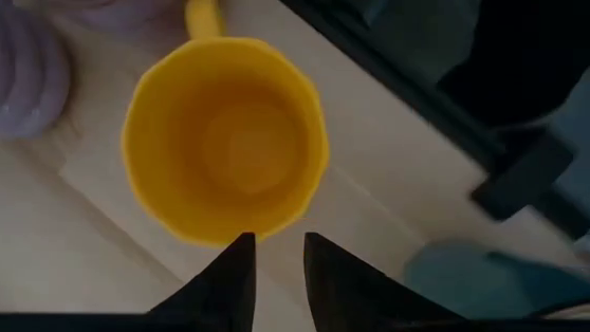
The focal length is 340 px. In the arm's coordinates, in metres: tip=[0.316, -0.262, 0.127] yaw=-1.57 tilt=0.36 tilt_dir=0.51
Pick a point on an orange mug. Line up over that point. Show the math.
Orange mug: pixel (225, 141)
Where the gripper would land: (303, 211)
Error right in the image ≈ -0.052 m
Error up in the image ≈ 0.049 m
Image right, in the arm's axes = (cos(yaw), sin(yaw)) = (cos(-1.57), sin(-1.57)) = (0.001, -1.000)
Image up, in the arm's axes = (-sin(yaw), cos(yaw)) = (1.000, 0.001)
Move = error right × image right + error up × image up = -0.052 × (0.001, -1.000) + 0.049 × (1.000, 0.001) = (0.049, 0.052) m
New position = tip + move = (0.316, -0.262) + (0.049, 0.052) = (0.365, -0.210) m
Length of the move = √(0.049² + 0.052²) = 0.071 m
Lined up to begin with (within 0.02 m)? 0.071 ≥ 0.02, so no
